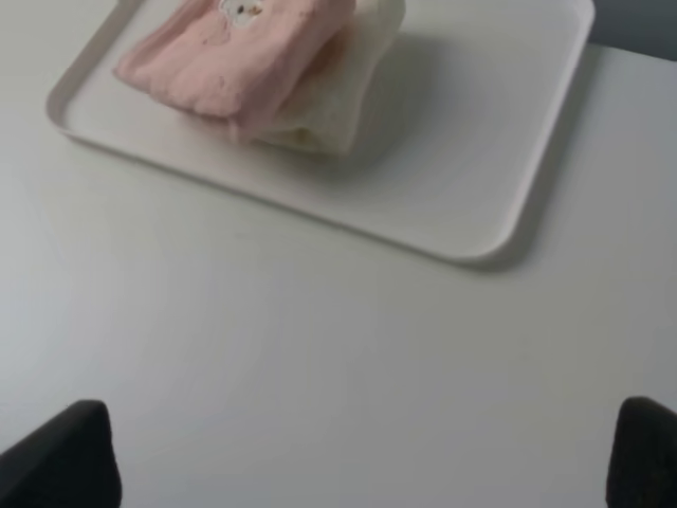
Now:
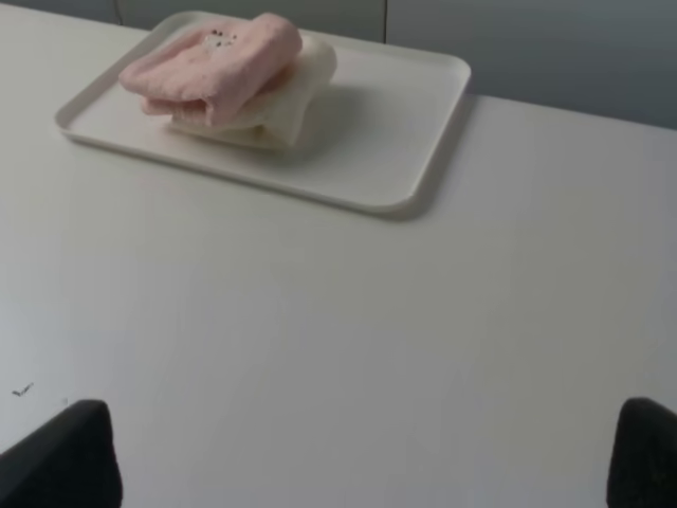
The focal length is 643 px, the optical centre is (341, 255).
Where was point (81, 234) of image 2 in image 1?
[86, 302]
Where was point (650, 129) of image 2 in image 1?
out of view
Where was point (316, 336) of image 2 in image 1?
[382, 475]
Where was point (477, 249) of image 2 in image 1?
[599, 333]
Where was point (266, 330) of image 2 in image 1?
[317, 464]
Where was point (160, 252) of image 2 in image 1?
[182, 330]
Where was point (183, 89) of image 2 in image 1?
[195, 100]
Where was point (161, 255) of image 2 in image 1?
[184, 335]
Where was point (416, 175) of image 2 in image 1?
[514, 195]
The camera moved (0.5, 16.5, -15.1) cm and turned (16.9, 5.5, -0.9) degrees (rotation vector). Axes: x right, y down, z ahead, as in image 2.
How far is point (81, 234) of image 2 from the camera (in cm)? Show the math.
Match in image 1: (86, 302)
Lens distortion: small
Corrected for the turn = (86, 302) rotated by (-16.9, -5.5, 0.9) degrees = (-12, 505)
Shift in y = 505 - 234 = 271 px
Pixels from centre = 505 - 255 = 250 px
Depth = (focal length * move down - pixels from centre * move ahead) / shift = (643 * 16.5 - 250 * (-15.1)) / 271 = (10609.5 - (-3775)) / 271 = 14384.5 / 271 = 53.1 cm
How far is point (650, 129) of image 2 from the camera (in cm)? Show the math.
Match in image 1: out of view, so can't triangulate
Estimated depth ~ 61.7 cm
